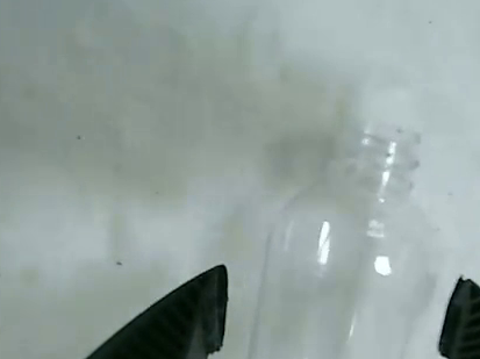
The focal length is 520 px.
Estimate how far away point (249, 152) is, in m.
0.14
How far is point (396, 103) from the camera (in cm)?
13.9
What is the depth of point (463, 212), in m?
0.15
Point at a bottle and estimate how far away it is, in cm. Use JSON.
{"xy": [348, 281], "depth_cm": 15.5}
